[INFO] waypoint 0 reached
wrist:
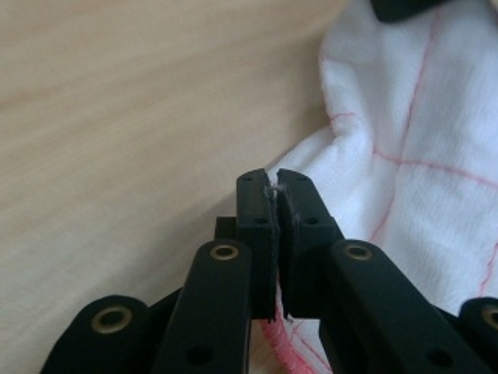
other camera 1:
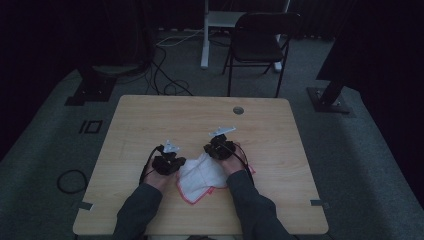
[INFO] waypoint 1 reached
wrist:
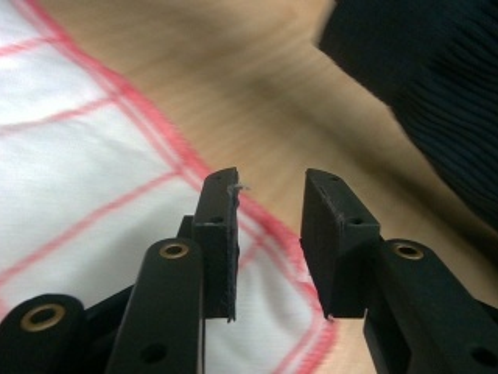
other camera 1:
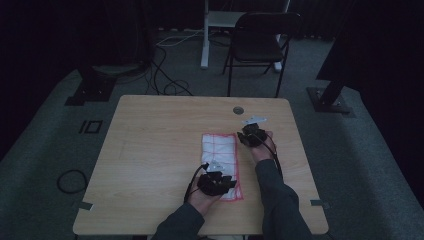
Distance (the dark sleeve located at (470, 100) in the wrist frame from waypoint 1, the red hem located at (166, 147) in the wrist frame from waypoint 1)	14 cm.
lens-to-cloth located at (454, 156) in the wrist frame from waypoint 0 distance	15 cm.
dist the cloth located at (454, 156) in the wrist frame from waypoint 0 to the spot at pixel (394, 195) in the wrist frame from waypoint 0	4 cm.
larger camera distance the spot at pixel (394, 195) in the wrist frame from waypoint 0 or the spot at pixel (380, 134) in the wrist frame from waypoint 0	The spot at pixel (380, 134) in the wrist frame from waypoint 0.
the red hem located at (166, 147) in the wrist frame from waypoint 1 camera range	16 cm.
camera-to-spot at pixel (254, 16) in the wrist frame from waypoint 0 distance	20 cm.
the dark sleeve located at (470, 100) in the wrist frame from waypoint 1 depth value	15 cm.
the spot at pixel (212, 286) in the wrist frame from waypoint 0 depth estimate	6 cm.
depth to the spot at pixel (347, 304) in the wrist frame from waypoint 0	6 cm.
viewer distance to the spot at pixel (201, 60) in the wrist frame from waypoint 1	20 cm.
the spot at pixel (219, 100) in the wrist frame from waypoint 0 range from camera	17 cm.
